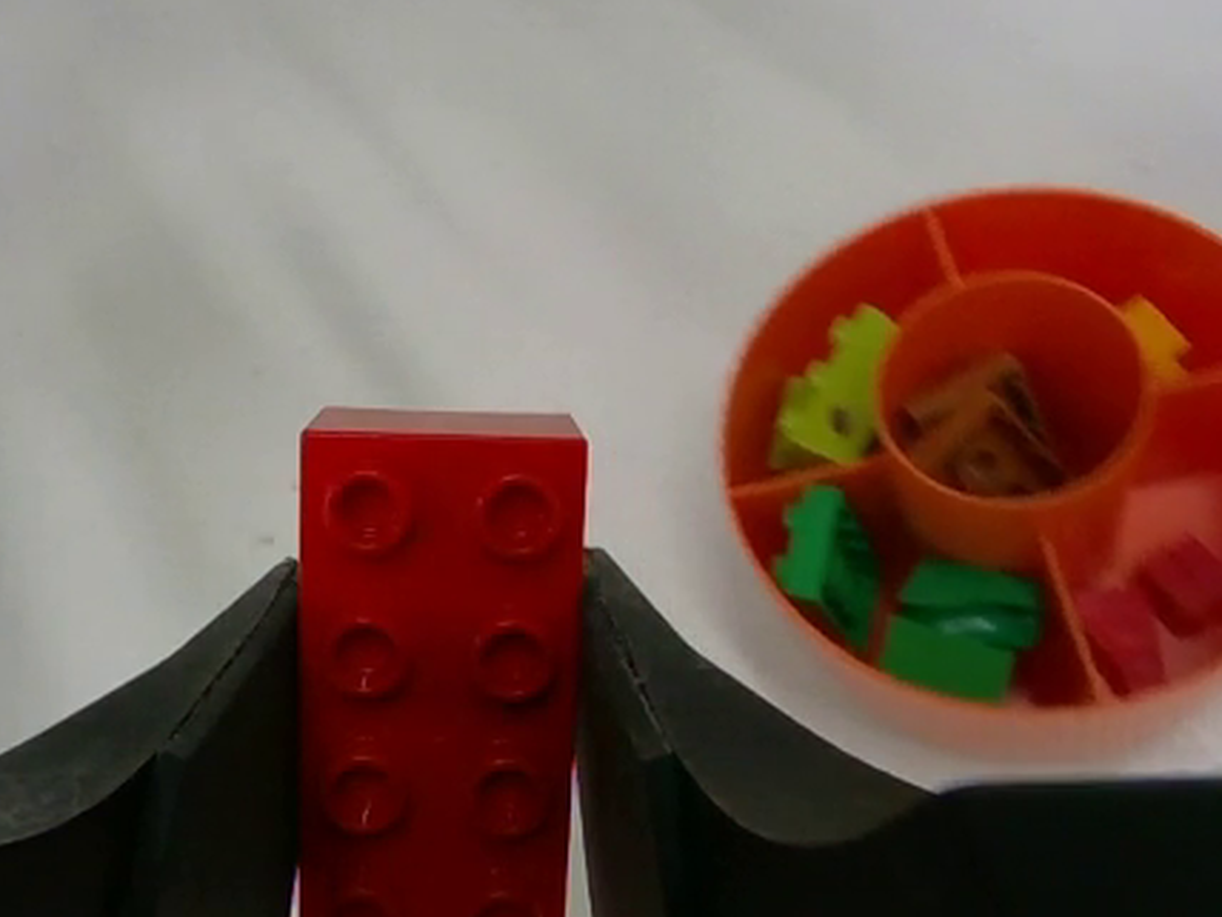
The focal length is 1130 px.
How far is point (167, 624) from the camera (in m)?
0.48
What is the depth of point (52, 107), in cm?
68.1
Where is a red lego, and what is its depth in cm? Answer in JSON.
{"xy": [1194, 592], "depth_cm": 29.8}
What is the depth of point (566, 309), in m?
0.47
